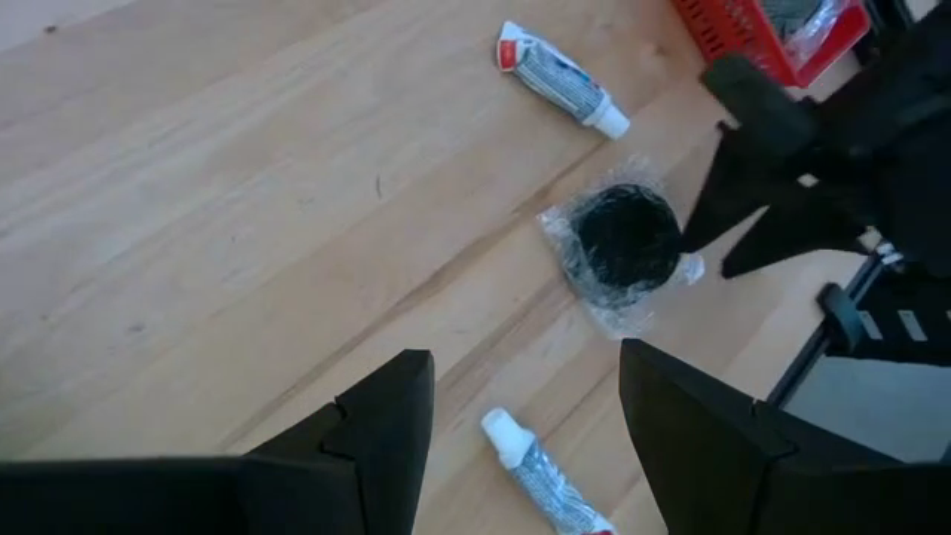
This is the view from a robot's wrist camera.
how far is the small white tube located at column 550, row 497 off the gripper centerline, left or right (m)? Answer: right: 0.028
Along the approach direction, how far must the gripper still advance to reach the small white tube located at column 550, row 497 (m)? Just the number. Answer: 0.104
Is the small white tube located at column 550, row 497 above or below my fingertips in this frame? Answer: below
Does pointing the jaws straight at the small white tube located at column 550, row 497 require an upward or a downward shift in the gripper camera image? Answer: down
